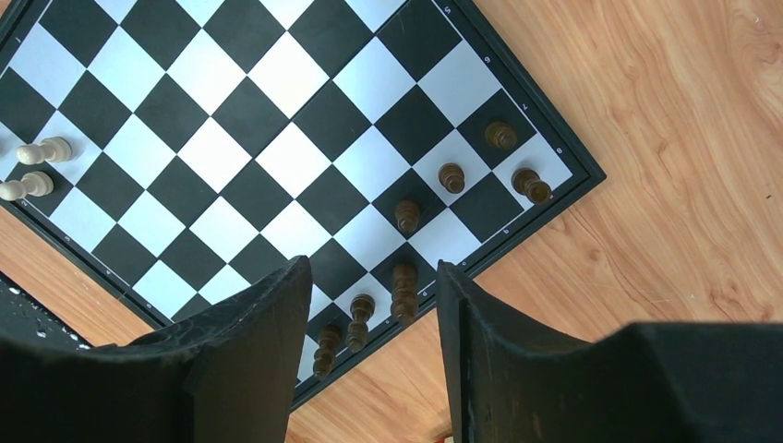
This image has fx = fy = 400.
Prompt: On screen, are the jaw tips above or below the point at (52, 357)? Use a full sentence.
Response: In the image, the jaw tips are above the point at (52, 357).

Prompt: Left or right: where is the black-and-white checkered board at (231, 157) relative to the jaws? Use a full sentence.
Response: To center on the black-and-white checkered board at (231, 157), the arm must translate left.

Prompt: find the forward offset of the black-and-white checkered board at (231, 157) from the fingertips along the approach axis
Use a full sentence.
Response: Looking down the gripper's axis, the fingertips are behind the black-and-white checkered board at (231, 157) by 11.1 cm.

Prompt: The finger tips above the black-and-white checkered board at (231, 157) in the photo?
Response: No.

